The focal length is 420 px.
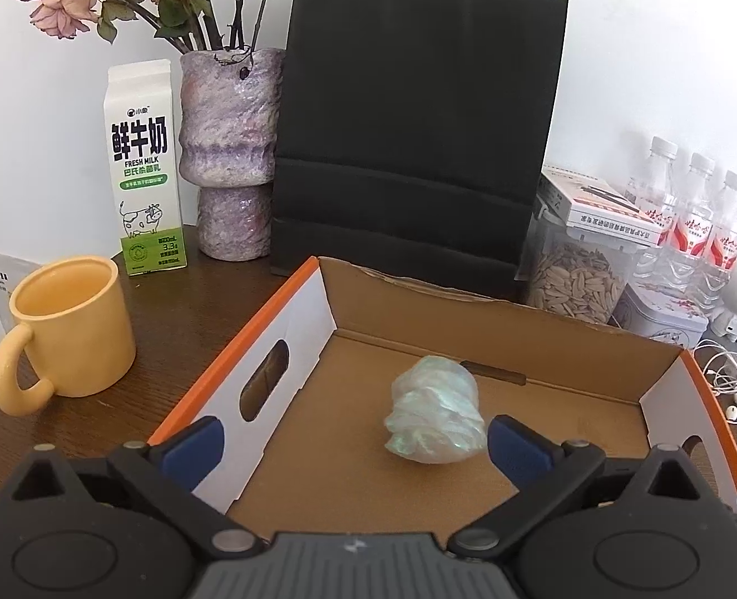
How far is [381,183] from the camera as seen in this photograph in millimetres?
387

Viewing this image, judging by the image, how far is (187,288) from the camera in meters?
0.406

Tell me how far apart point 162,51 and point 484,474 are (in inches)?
24.53

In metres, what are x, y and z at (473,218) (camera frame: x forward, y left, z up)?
(0.380, -0.099, 0.077)

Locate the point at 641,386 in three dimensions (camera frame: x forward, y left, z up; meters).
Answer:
(0.305, -0.242, -0.074)

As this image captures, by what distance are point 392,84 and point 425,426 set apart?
0.290 m

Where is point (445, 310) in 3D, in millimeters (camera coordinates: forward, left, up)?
(322, -61, -8)

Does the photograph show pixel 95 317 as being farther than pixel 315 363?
No

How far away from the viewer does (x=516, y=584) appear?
0.048 metres

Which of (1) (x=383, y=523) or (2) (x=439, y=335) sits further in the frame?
(2) (x=439, y=335)

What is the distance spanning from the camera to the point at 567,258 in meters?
0.374

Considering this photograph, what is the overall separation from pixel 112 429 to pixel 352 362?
0.194 meters

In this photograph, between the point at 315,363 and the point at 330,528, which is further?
the point at 315,363

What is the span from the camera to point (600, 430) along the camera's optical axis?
287mm

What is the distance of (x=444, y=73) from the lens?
325 mm

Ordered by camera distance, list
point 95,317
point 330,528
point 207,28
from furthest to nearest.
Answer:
point 207,28 → point 95,317 → point 330,528

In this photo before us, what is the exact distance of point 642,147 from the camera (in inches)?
15.51

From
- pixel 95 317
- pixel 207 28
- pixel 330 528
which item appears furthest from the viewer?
pixel 207 28

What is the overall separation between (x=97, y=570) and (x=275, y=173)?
40.2cm

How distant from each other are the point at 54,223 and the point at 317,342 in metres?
0.688

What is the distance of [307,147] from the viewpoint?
384 mm

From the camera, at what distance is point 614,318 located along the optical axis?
0.408m

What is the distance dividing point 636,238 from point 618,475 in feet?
1.000
